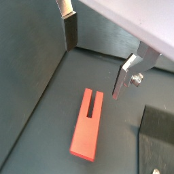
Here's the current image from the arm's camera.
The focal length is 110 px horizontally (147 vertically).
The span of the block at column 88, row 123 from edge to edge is 40 mm.
